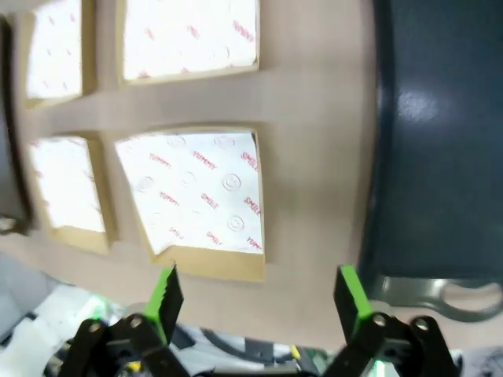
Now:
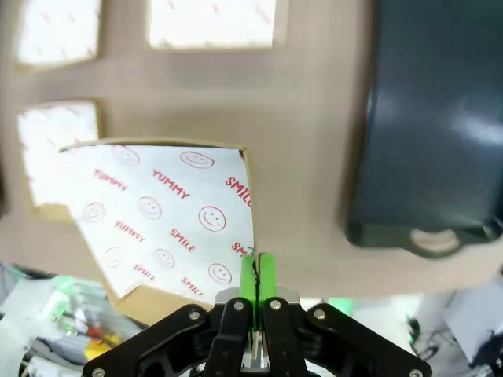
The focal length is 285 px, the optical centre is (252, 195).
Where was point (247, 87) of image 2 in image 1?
[233, 118]
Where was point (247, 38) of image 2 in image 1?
[227, 59]
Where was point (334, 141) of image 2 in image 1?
[342, 181]
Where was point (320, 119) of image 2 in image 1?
[322, 154]
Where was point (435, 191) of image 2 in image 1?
[477, 241]
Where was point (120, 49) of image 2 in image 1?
[106, 83]
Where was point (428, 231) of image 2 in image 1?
[465, 285]
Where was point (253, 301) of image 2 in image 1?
on the gripper
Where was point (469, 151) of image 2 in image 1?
out of view
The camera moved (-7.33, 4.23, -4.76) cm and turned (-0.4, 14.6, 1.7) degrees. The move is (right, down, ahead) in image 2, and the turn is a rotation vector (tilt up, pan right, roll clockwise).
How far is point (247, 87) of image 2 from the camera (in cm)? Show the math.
In image 1: (233, 118)
Lens distortion: small
Without the rotation = (233, 118) rotated by (0.4, -14.6, -1.7) degrees = (155, 113)
Parallax in x = 155 - 247 = -92 px
Pixels from centre = 155 - 252 = -97 px
Depth = (focal length · move right - pixels from centre · move ahead) / parallax = (285 · (-7.33) - (-97) · (-4.76)) / (-92) = (-2089.05 - 461.72) / (-92) = -2550.77 / (-92) = 27.7 cm
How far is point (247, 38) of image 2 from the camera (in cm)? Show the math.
In image 1: (227, 59)
Lens distortion: too large to triangulate
Depth by eye ≈ 25.0 cm
